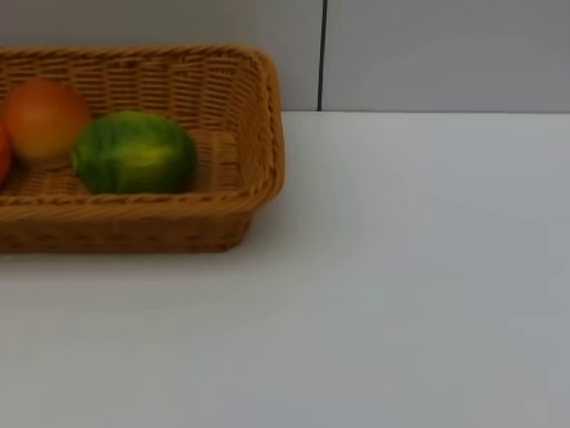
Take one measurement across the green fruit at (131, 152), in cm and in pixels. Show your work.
Real span ≈ 8.3 cm
Edges: (73, 152), (195, 152)
Span in pixels = 195 - 73 = 122 px
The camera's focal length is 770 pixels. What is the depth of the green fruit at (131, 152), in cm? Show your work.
Depth = focal length * real span / span in pixels = 770 * 8.3 / 122 = 52.4 cm
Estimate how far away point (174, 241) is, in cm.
52.8
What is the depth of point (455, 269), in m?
0.541
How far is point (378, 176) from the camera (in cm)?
61.7
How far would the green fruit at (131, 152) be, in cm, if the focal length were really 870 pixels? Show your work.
Depth = focal length * real span / span in pixels = 870 * 8.3 / 122 = 59.2 cm
